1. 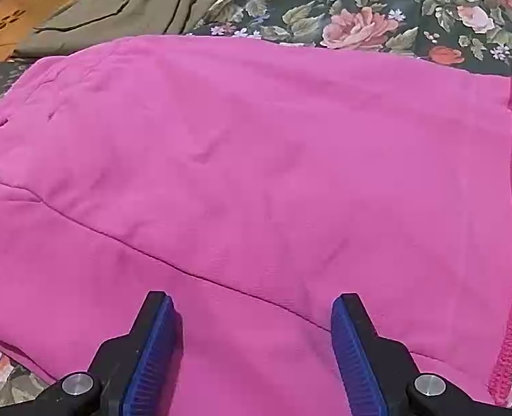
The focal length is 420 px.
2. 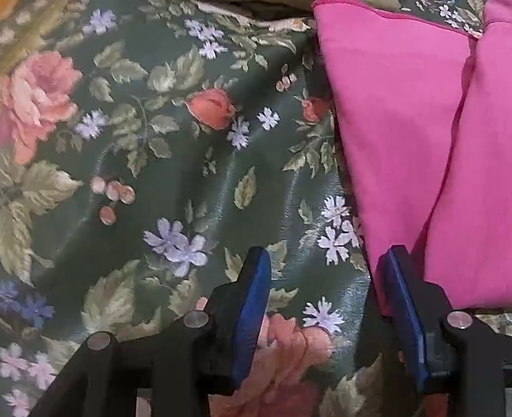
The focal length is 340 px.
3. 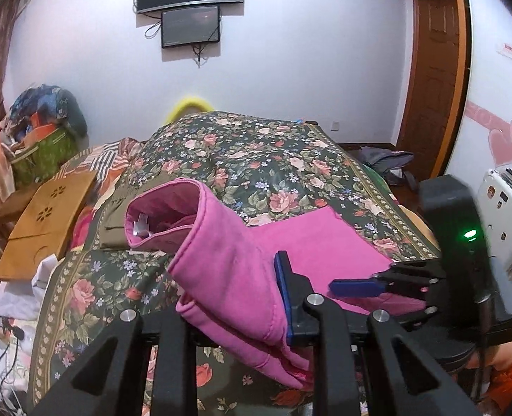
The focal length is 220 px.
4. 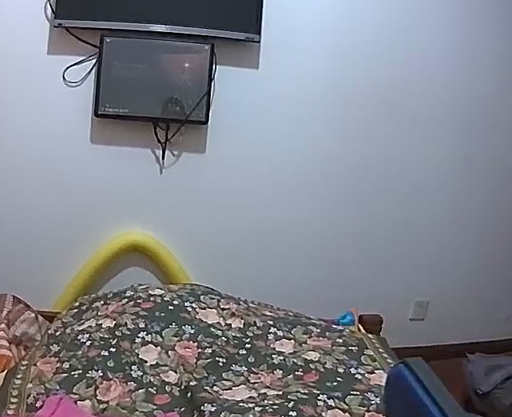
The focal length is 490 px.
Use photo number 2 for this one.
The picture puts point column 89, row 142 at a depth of 0.13 metres.
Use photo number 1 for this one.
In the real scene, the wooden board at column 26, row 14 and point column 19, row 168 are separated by 0.77 metres, point to point.
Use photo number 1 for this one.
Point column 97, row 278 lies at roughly 0.13 metres from the camera.
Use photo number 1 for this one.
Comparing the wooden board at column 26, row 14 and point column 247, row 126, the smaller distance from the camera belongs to point column 247, row 126.
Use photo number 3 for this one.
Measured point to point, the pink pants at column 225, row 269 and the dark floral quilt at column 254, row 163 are 0.45 metres apart.
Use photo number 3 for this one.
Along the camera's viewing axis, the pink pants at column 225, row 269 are 0.07 metres out.
